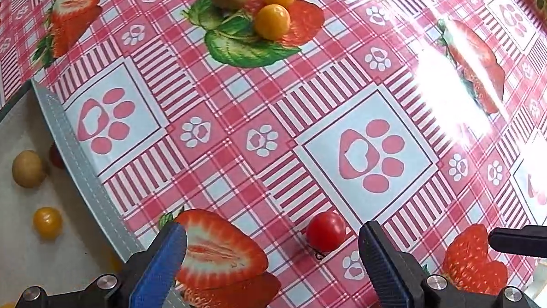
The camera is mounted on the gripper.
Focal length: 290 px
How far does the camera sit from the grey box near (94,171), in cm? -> The camera is 15.9 cm from the grey box near (94,171).
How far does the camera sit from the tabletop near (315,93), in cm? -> The camera is 17.5 cm from the tabletop near (315,93).
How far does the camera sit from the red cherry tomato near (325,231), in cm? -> The camera is 14.3 cm from the red cherry tomato near (325,231).
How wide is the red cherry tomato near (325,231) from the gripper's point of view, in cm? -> 2.3 cm wide.
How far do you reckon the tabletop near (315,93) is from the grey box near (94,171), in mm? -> It's about 152 mm.
